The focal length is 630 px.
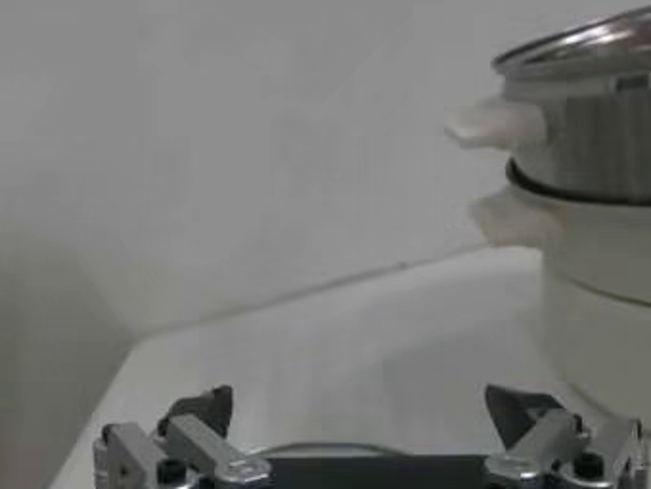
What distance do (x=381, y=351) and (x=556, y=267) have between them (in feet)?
0.663

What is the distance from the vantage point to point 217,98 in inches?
26.10

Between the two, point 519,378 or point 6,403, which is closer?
point 519,378

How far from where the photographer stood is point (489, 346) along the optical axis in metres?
0.507

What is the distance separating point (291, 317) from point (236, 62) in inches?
10.70

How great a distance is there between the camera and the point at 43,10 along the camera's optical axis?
2.075 feet

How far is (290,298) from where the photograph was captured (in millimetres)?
723

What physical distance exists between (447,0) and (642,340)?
0.433 meters

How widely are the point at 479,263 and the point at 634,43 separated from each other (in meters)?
0.272

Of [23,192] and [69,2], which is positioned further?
[23,192]

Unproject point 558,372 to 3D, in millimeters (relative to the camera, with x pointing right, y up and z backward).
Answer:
(166, -91, -447)

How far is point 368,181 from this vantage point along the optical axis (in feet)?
2.276

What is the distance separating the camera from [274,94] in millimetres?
663

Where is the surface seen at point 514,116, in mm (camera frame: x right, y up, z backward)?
(104, 71, -347)

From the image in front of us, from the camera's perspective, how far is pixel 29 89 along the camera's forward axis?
65.4 centimetres

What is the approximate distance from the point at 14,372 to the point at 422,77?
0.582 m

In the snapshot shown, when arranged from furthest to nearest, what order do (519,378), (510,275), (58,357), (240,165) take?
(58,357), (240,165), (510,275), (519,378)

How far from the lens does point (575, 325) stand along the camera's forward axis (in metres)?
0.379

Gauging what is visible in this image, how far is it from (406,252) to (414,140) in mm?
126

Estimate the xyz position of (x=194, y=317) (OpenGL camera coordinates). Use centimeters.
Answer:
(-15.3, -8.5, -73.4)

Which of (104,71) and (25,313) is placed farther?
(25,313)

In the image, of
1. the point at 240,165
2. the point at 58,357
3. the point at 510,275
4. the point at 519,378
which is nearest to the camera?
the point at 519,378

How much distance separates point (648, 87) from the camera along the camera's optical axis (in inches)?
11.06
